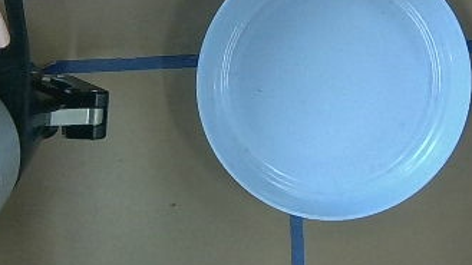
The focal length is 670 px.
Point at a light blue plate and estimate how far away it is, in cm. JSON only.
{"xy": [334, 85], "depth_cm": 50.0}
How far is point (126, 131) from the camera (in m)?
0.50
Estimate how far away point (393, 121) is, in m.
0.50
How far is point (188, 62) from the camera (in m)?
0.50
